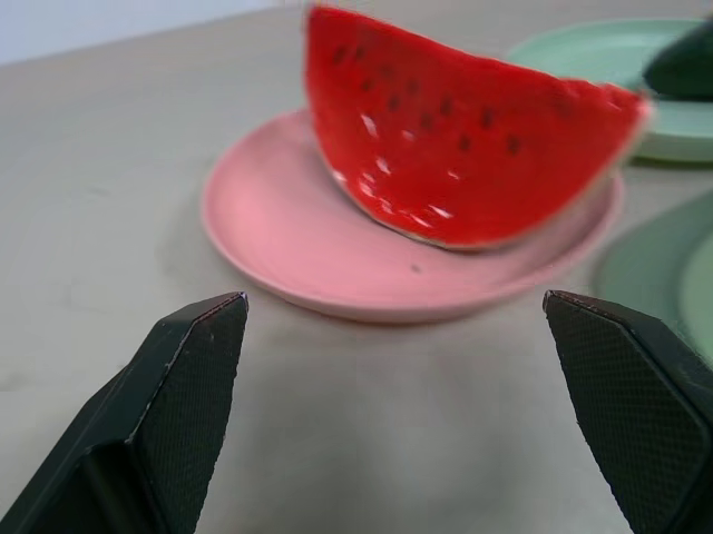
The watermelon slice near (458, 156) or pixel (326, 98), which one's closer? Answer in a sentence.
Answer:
Checking pixel (326, 98) against the watermelon slice near (458, 156), the one with less depth is the watermelon slice near (458, 156).
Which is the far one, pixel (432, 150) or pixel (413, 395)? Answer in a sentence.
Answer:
When pixel (432, 150) and pixel (413, 395) are compared by camera distance, the farther is pixel (432, 150).
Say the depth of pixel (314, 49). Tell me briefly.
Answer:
Looking through the camera, pixel (314, 49) is about 22.1 cm away.
